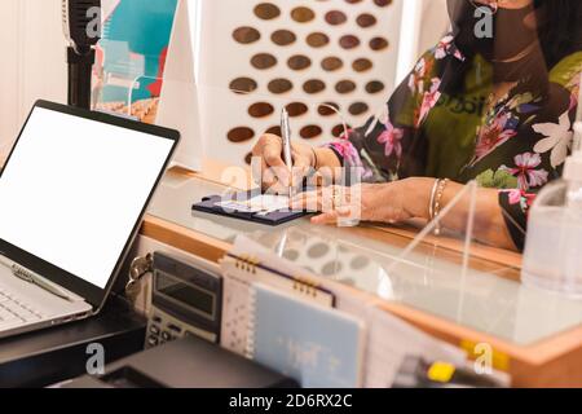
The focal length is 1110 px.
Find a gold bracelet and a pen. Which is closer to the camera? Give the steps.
Gold bracelet: at (439, 203), depth ≈ 141.0 cm
Pen: at (287, 145), depth ≈ 157.1 cm
Compare the depths: 141.0 < 157.1
Answer: gold bracelet
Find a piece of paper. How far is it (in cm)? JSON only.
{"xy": [258, 203], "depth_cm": 147.6}
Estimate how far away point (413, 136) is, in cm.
184.6
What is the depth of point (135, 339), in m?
1.321
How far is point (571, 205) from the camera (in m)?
1.209
